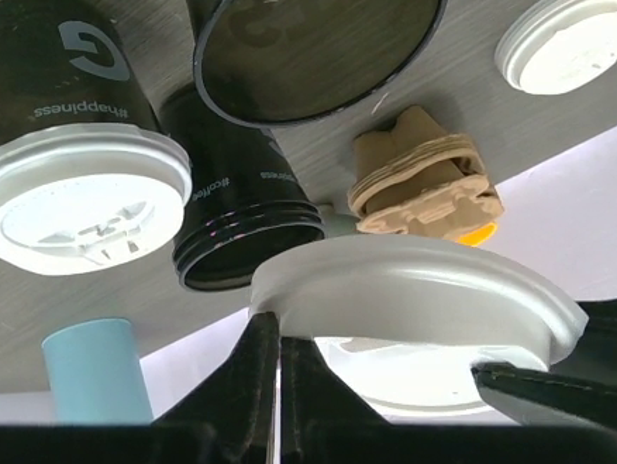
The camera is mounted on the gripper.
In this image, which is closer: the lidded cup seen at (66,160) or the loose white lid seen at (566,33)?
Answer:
the lidded cup
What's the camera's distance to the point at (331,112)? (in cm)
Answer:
22.8 cm
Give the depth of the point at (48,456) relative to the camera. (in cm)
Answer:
3.2 cm
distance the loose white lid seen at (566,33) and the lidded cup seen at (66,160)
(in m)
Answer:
0.332 m
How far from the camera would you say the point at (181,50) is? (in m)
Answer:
0.298 m
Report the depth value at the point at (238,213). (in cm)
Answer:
28.0 cm
